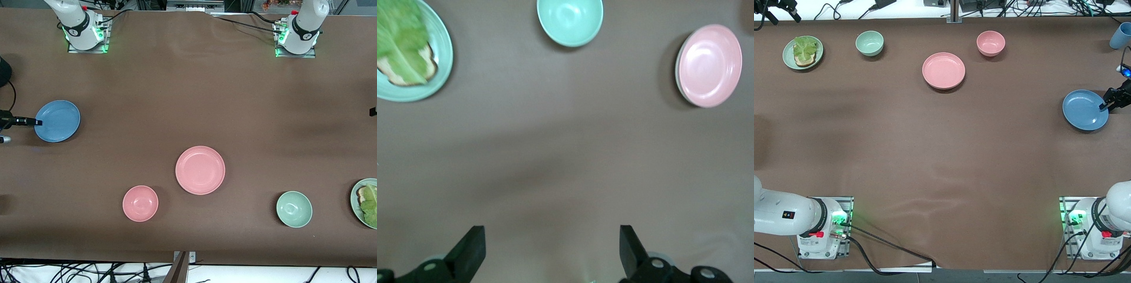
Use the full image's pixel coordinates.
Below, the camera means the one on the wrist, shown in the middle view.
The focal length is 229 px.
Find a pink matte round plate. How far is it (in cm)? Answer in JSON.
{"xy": [710, 65], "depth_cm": 60.2}
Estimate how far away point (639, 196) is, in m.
0.65
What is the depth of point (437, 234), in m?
0.54
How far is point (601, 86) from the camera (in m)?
0.55
